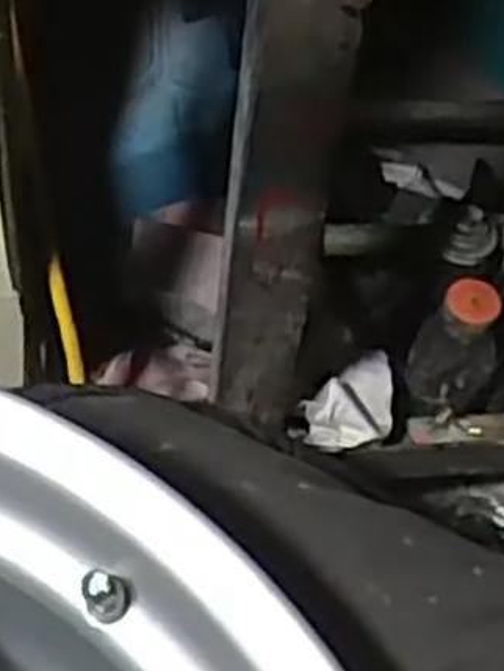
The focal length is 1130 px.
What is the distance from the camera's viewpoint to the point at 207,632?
405 mm

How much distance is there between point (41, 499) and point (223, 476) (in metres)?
0.116

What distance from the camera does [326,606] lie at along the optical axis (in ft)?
1.507

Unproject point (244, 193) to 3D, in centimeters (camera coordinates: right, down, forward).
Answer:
(-0.4, -7.3, 57.5)

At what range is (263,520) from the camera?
19.49 inches

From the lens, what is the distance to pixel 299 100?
0.512 m

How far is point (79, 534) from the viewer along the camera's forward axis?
422 mm

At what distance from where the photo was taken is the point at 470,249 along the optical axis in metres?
0.867

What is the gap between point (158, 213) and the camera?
83.6cm

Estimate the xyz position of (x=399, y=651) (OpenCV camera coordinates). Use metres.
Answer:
(0.057, 0.122, 0.450)

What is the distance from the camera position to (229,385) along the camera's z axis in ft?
2.365

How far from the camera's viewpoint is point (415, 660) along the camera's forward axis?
448 millimetres

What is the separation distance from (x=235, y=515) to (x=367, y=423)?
311 mm

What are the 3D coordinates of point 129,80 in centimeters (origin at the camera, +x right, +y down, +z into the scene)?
(-9.9, -20.5, 89.5)
